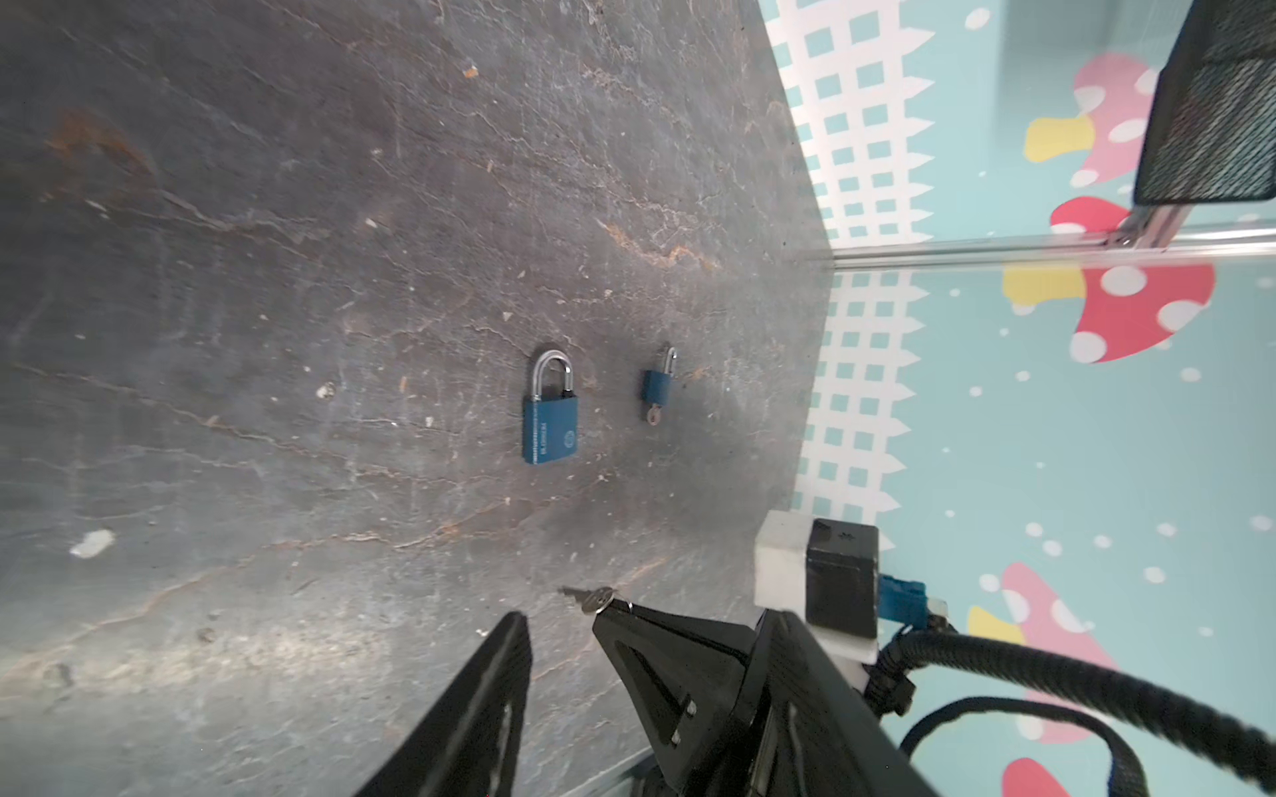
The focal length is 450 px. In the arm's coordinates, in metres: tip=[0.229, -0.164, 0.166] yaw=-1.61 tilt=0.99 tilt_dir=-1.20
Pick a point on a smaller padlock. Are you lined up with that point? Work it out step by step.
Smaller padlock: at (658, 386)
Going straight down, the gripper lands at: (328, 487)
Error right in the image ≈ 0.236 m
Error up in the image ≈ 0.016 m
Image right, in the arm's axes = (cos(yaw), sin(yaw)) = (cos(-1.61), sin(-1.61)) = (-0.039, -0.999)
Image up, in the arm's axes = (-sin(yaw), cos(yaw)) = (0.999, -0.039)
Move = error right × image right + error up × image up = 0.236 × (-0.039, -0.999) + 0.016 × (0.999, -0.039) = (0.007, -0.236) m
Target = tip + move = (0.229, -0.164) + (0.007, -0.236) = (0.236, -0.400) m
Distance to move = √(0.007² + (-0.236)²) = 0.236 m
Lined up (within 0.02 m)? 0.236 ≥ 0.02, so no
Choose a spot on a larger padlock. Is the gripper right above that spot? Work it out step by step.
Larger padlock: at (549, 420)
Going straight down, the gripper lands at: (328, 487)
Error right in the image ≈ 0.110 m
Error up in the image ≈ 0.010 m
Image right, in the arm's axes = (cos(yaw), sin(yaw)) = (cos(-1.61), sin(-1.61)) = (-0.039, -0.999)
Image up, in the arm's axes = (-sin(yaw), cos(yaw)) = (0.999, -0.039)
Move = error right × image right + error up × image up = 0.110 × (-0.039, -0.999) + 0.010 × (0.999, -0.039) = (0.006, -0.110) m
Target = tip + move = (0.229, -0.164) + (0.006, -0.110) = (0.235, -0.274) m
Distance to move = √(0.006² + (-0.110)²) = 0.110 m
Lined up (within 0.02 m)? 0.110 ≥ 0.02, so no
